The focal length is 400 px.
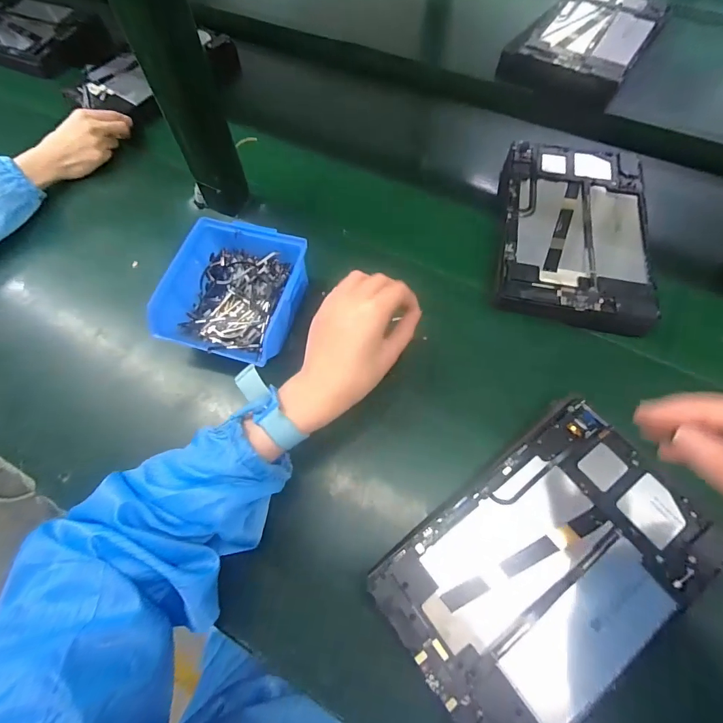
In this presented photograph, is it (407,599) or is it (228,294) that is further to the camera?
(228,294)

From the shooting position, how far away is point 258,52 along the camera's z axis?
637 millimetres

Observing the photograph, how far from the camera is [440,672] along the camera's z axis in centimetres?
28.8

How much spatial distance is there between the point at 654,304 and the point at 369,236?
299 mm

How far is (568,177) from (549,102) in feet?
0.673

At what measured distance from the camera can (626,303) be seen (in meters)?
0.399

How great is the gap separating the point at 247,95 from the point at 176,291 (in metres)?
0.484

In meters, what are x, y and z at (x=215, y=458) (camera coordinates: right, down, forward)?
(-0.106, 0.069, 0.283)

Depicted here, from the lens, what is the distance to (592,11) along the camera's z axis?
617 millimetres

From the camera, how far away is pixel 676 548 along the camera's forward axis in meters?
0.319

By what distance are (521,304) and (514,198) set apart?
0.144m

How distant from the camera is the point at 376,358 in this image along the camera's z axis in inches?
12.26

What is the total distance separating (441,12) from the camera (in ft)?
2.622

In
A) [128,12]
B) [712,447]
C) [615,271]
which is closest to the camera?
[712,447]

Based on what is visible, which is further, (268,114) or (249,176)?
(268,114)

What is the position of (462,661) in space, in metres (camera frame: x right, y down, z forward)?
(0.070, 0.211, 0.292)

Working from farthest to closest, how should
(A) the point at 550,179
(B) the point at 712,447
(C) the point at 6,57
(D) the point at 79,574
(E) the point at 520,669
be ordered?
(C) the point at 6,57 → (A) the point at 550,179 → (E) the point at 520,669 → (D) the point at 79,574 → (B) the point at 712,447

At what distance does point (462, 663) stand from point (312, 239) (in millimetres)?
418

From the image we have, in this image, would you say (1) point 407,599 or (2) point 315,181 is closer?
(1) point 407,599

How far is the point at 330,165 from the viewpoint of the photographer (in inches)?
20.94

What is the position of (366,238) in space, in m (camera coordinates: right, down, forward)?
(0.004, -0.147, 0.463)

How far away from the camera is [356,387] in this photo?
30.5 cm

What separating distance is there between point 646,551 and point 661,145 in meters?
0.526
